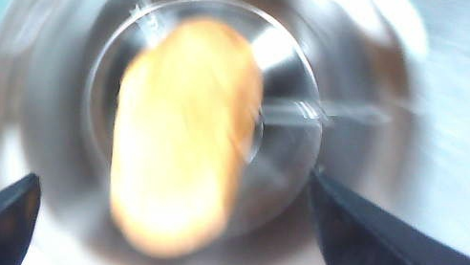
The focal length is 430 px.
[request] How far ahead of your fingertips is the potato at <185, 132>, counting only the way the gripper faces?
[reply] 3.1 cm
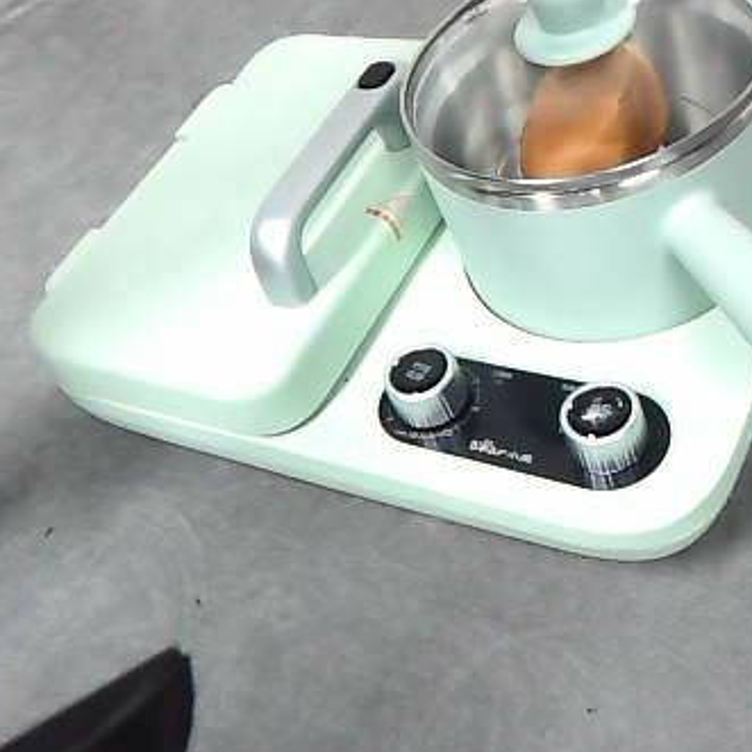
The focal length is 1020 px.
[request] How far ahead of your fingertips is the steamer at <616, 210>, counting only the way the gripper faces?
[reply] 29.0 cm
